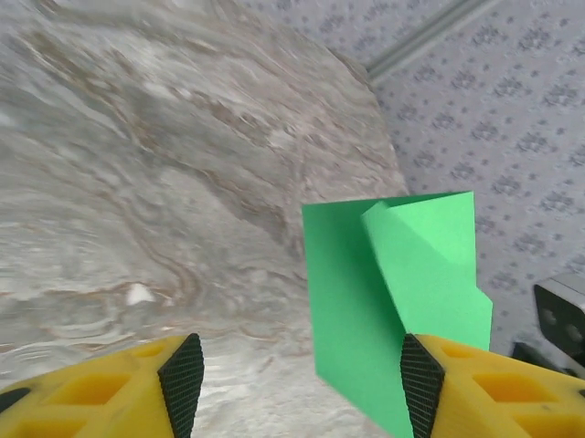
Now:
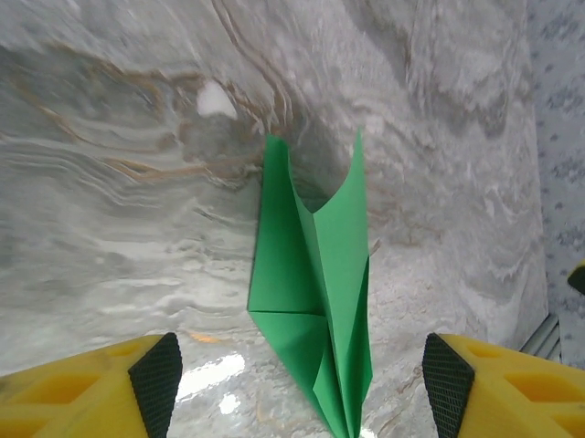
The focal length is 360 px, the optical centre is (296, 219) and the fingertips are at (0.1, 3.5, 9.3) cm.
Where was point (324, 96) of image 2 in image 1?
[216, 269]
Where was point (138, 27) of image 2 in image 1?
[92, 267]
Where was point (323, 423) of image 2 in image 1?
out of view
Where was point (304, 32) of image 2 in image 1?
[198, 234]
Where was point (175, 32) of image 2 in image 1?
[113, 263]
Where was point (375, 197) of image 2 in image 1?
[264, 326]
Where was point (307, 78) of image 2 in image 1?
[202, 261]
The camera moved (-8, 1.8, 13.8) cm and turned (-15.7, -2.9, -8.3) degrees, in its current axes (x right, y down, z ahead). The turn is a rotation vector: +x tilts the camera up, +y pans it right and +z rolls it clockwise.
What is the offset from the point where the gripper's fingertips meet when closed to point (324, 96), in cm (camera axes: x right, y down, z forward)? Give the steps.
In image 1: (216, 269)
Lens distortion: small
Corrected for the turn = (216, 269) rotated by (15.7, 2.9, 8.3) degrees = (236, 159)
Disparity in x = 236 - 324 = -88 px
Pixels from centre = 236 - 296 = -60 px
Depth = (focal length * move right - pixels from centre * move ahead) / disparity = (360 * (-8) - (-60) * 13.8) / (-88) = (-2880 - (-828)) / (-88) = -2052 / (-88) = 23.3 cm
Right of the camera = (x - centre x) * depth / focal length = (324 - 296) * 23.3 / 360 = 1.8 cm
Down from the camera = (y - centre y) * depth / focal length = (96 - 219) * 23.3 / 360 = -8.0 cm
Offset = (right, down, depth) - fingertips = (1.8, -8.0, 23.3) - (0.1, 3.5, 9.3) = (1.7, -11.5, 14.0) cm
Is that point where the fingertips would close? no
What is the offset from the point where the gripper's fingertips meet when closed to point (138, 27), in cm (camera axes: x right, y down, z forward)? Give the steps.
In image 1: (92, 267)
Lens distortion: small
Corrected for the turn = (92, 267) rotated by (15.7, 2.9, 8.3) degrees = (116, 140)
Disparity in y = 140 - 27 = 113 px
Pixels from centre = 140 - 219 = -79 px
Depth = (focal length * move down - pixels from centre * move ahead) / disparity = (360 * 1.8 - (-79) * 13.8) / 113 = (648 - (-1090.2)) / 113 = 1738.2 / 113 = 15.4 cm
Right of the camera: about -6.9 cm
Down from the camera: about -8.3 cm
Offset = (right, down, depth) - fingertips = (-6.9, -8.3, 15.4) - (0.1, 3.5, 9.3) = (-7.0, -11.8, 6.1) cm
Is that point where the fingertips would close? no
